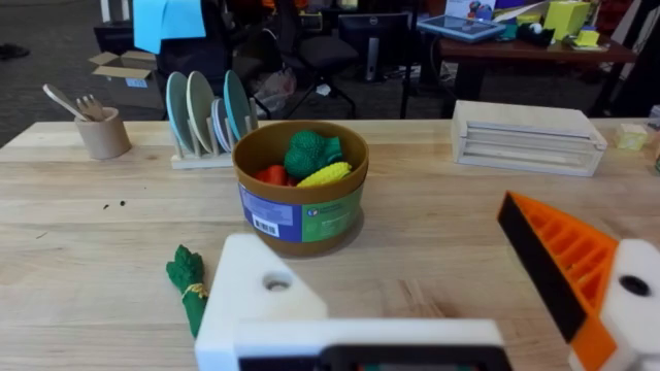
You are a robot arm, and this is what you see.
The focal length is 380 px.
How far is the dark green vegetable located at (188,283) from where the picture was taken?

Close to 34.4 cm.

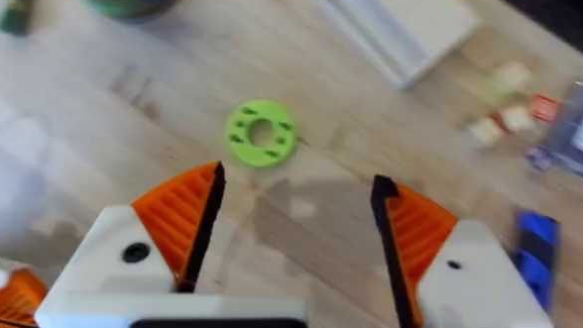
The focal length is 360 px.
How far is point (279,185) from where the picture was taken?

Close to 47.4 cm.

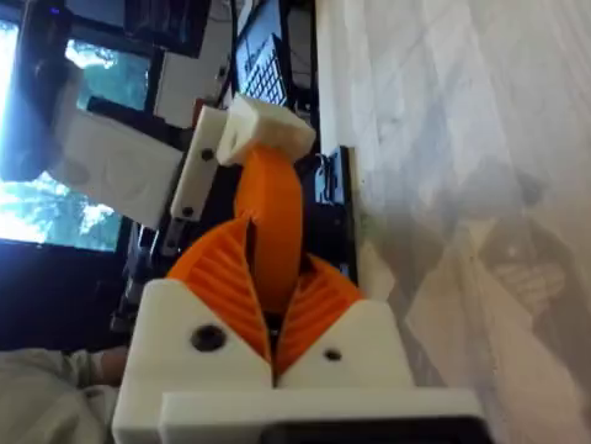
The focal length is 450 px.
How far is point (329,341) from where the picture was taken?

Close to 15.2 cm.

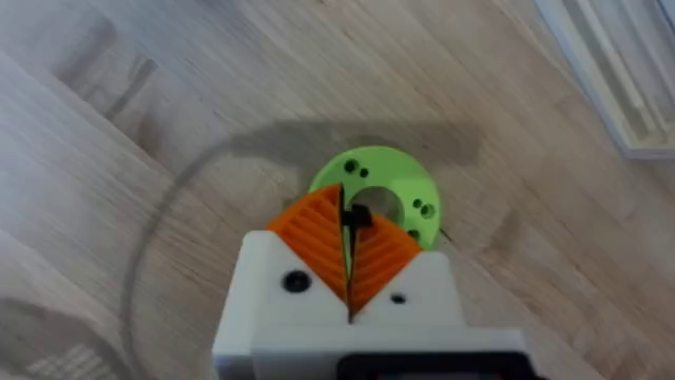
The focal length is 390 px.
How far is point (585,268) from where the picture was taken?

Close to 28.7 cm.

